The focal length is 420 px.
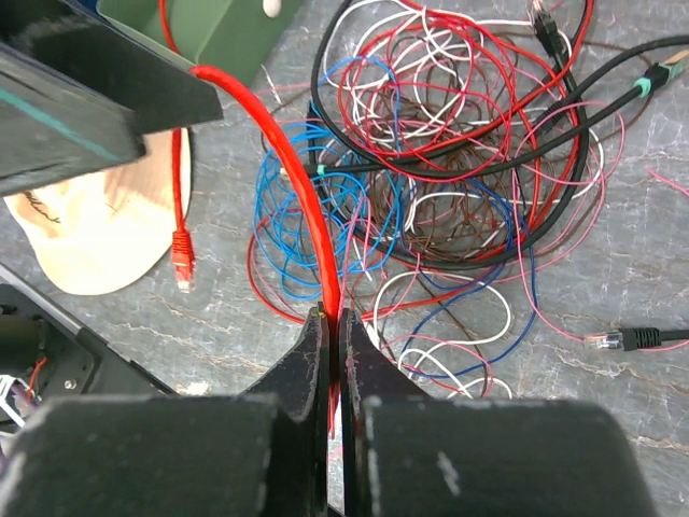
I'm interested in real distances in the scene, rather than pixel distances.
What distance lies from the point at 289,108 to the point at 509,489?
0.42 metres

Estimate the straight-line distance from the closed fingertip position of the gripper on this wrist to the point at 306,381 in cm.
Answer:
6.5

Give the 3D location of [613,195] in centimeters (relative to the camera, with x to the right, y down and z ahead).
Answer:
(19.2, -4.5, 29.5)

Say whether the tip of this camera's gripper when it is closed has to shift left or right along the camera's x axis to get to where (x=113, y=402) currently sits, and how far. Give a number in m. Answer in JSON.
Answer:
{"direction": "left", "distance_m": 0.017}

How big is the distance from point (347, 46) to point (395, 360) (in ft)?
0.97

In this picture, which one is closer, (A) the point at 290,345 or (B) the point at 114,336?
(A) the point at 290,345

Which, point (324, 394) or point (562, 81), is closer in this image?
point (324, 394)

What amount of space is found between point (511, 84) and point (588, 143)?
7.7 centimetres

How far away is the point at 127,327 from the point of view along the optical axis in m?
0.43

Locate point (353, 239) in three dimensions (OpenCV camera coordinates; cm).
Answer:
(0.9, -1.7, 35.5)

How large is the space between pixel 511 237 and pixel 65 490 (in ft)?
1.03

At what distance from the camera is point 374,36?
393 millimetres

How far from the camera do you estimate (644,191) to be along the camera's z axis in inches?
11.38

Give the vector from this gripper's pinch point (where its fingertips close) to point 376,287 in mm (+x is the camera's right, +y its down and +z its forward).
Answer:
(29, 1, 193)

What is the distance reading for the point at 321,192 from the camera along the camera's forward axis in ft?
1.21

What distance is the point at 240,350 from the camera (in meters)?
0.38

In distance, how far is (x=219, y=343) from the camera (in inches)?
15.30

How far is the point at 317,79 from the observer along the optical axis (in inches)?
15.04

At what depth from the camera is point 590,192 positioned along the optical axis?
30.0 cm

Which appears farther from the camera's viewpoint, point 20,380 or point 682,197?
point 20,380

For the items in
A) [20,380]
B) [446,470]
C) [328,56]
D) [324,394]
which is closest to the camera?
[446,470]

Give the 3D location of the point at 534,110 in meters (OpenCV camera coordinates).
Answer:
(0.149, -0.116, 0.323)

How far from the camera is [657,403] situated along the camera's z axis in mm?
263

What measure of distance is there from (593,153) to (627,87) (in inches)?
2.22

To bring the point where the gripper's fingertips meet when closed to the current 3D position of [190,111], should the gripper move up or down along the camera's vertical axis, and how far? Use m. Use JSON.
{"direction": "up", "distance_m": 0.084}

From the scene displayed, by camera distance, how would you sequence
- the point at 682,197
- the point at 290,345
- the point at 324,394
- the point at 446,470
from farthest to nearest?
the point at 290,345, the point at 682,197, the point at 324,394, the point at 446,470

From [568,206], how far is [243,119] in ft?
1.03
